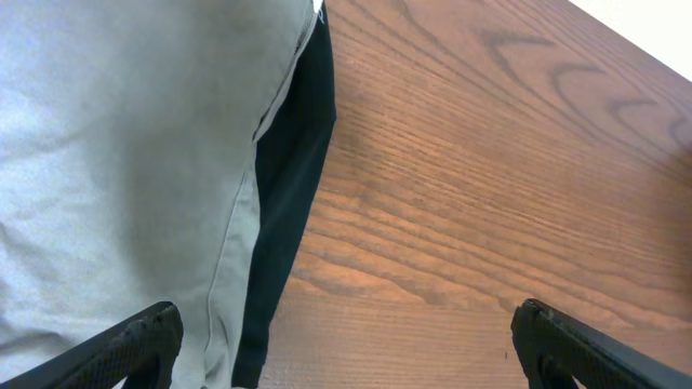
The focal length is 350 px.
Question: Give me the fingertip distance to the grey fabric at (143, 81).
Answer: Around 16.9 cm.

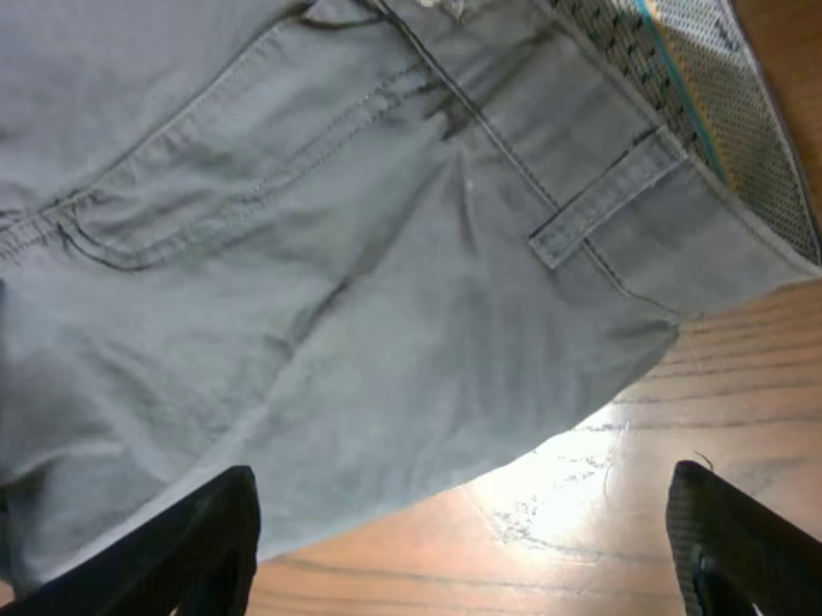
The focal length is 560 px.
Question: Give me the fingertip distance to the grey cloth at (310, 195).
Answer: Around 14.6 cm.

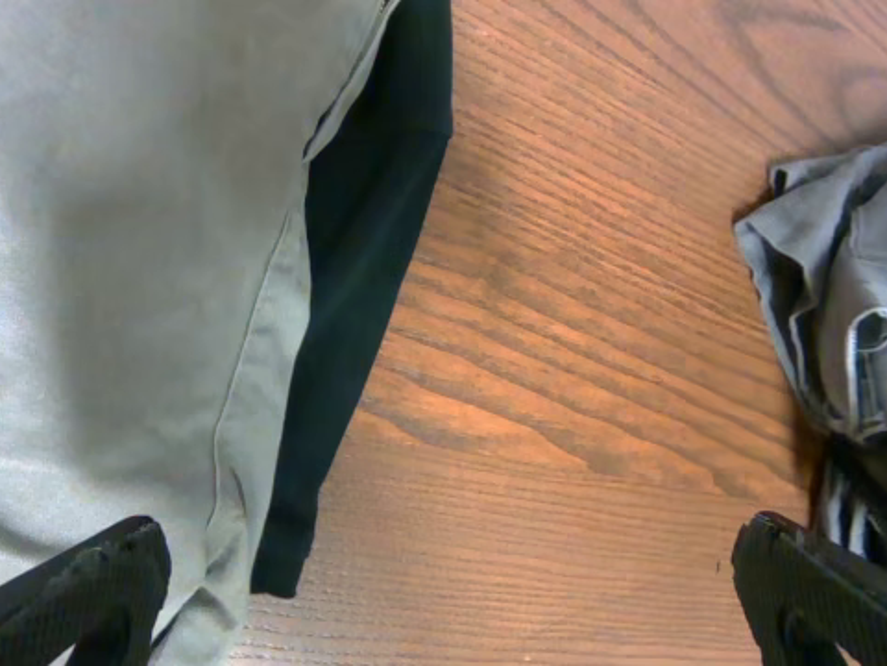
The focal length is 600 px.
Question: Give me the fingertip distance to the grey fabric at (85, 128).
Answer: Around 15.6 cm.

